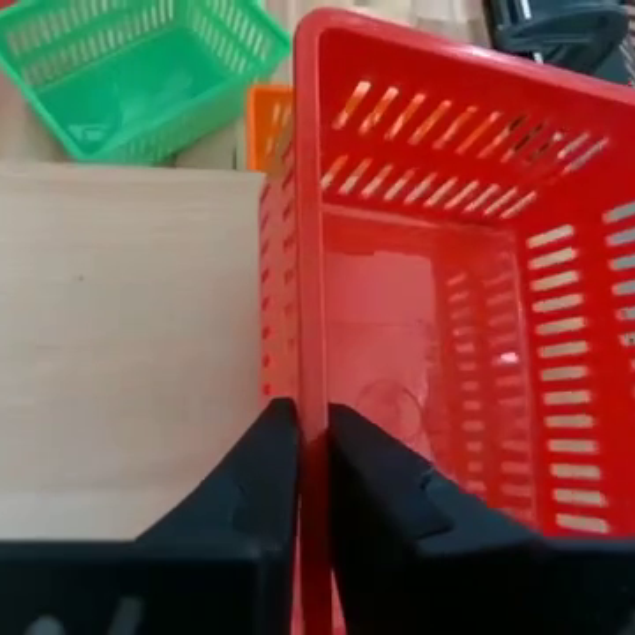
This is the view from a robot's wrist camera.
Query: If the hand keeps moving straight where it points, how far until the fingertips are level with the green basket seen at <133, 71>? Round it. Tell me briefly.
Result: Estimated 33 cm.
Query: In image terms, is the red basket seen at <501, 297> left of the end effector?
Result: no
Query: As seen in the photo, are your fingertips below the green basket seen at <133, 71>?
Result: Yes.
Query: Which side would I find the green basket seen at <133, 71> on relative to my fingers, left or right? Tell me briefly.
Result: Left!
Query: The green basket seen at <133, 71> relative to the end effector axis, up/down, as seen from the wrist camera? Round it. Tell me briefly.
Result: Roughly 8 cm up.
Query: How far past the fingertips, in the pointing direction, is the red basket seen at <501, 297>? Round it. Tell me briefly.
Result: About 8 cm.
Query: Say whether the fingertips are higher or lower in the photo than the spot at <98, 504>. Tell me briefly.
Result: In the photo, the fingertips appear higher than the spot at <98, 504>.
